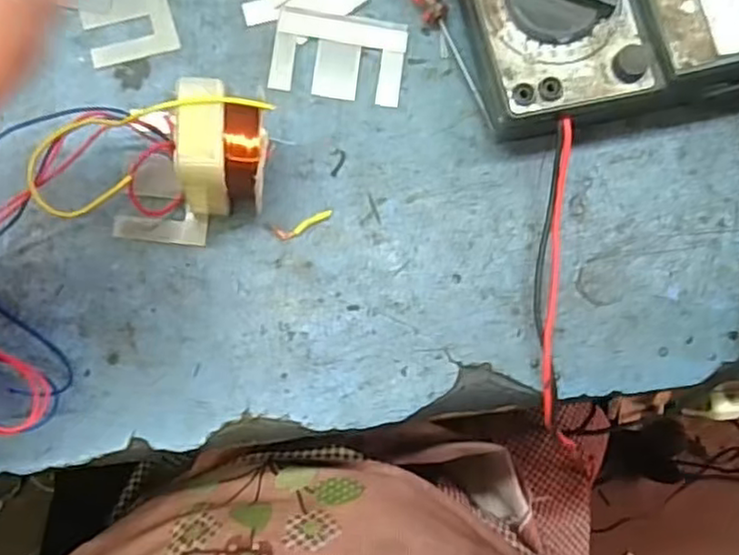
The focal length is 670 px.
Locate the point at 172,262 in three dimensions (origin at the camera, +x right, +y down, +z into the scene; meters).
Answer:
(-0.095, -0.006, 0.329)

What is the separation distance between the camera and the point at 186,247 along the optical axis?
332 mm

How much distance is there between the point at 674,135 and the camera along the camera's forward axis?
1.175 ft

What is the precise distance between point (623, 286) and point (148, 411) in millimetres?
241

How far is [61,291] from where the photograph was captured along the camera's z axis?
1.062 feet

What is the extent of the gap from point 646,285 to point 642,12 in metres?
0.130

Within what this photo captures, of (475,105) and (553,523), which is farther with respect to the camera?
(553,523)

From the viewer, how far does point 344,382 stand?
1.046 feet

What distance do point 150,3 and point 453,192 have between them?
18.3cm

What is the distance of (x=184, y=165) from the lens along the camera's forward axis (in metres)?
0.277

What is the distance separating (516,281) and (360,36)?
14.9 cm

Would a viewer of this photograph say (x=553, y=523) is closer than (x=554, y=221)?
No

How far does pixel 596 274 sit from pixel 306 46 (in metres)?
0.188

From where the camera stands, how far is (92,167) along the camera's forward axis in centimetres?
34.0

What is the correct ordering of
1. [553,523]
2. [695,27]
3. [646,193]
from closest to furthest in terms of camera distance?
[695,27]
[646,193]
[553,523]

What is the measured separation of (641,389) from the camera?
32.8 centimetres

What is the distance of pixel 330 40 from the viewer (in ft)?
1.165

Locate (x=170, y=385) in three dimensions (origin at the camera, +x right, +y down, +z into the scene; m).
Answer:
(-0.094, 0.052, 0.317)

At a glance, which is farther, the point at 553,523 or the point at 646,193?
the point at 553,523

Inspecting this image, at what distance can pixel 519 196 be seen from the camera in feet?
1.136

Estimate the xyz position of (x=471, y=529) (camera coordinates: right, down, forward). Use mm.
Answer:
(57, 141, 363)

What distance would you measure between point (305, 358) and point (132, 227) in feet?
0.352

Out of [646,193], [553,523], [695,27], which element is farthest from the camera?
[553,523]
